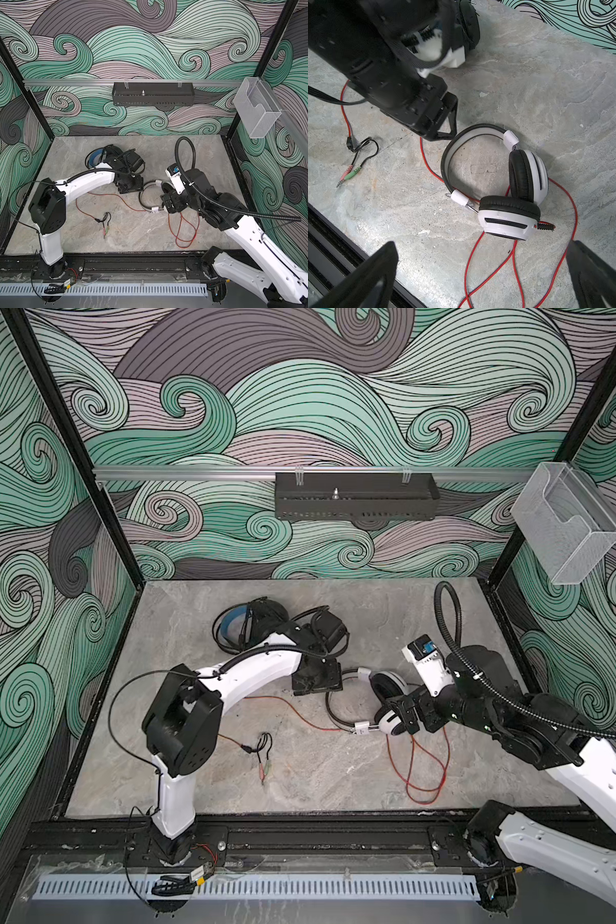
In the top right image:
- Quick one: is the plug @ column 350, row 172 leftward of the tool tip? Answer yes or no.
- yes
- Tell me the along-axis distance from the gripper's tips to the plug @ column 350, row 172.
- about 25.2 centimeters
